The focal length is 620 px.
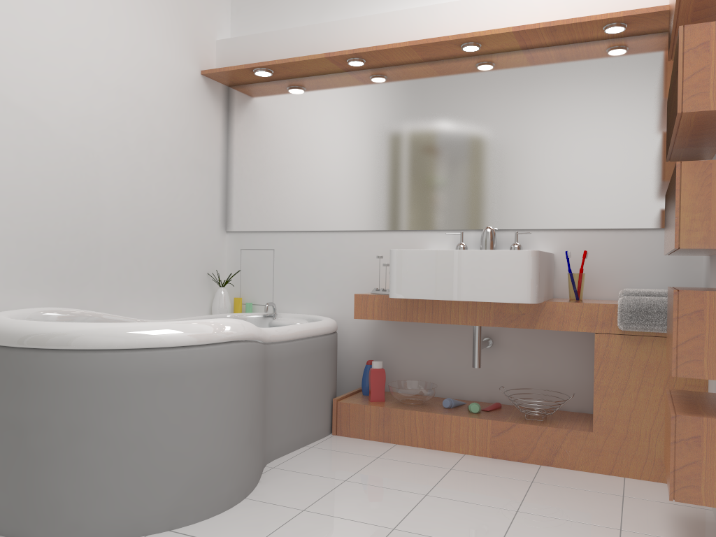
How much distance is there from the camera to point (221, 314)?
11.2 feet

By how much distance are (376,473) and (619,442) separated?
101 cm

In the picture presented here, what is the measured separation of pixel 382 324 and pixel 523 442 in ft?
3.28

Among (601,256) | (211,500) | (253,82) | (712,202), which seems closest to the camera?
(712,202)

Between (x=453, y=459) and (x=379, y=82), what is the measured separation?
1986 mm

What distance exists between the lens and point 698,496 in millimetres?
1720

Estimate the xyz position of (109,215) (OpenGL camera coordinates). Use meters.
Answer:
(-1.19, 0.25, -2.96)

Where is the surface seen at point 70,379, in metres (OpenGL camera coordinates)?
(-0.86, -0.33, -1.85)

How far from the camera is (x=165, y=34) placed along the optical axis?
129 inches

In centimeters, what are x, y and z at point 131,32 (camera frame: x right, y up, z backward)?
(-112, 117, -307)

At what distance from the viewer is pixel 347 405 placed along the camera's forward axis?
10.0ft

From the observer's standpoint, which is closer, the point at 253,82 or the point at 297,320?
the point at 297,320

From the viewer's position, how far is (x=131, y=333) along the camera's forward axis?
190cm

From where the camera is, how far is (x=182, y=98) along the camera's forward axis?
3411 mm

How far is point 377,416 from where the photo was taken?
9.82ft

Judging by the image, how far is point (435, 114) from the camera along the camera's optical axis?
324cm

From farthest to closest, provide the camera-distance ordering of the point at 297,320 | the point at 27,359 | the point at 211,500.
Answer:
the point at 297,320 > the point at 211,500 > the point at 27,359

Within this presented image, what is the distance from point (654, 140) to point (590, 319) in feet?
2.96

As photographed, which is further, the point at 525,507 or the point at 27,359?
the point at 525,507

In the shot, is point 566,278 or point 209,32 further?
point 209,32

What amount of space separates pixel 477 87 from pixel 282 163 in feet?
3.91

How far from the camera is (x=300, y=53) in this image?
343 centimetres

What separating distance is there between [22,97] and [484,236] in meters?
2.12
